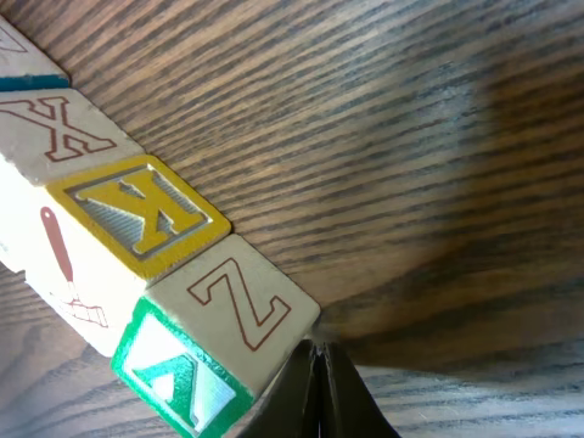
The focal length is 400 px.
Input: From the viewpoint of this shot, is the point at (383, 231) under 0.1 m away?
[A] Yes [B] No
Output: [A]
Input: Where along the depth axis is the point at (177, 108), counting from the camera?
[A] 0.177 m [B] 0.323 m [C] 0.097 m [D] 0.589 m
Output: [C]
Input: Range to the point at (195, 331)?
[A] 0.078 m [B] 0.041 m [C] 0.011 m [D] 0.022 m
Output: [A]
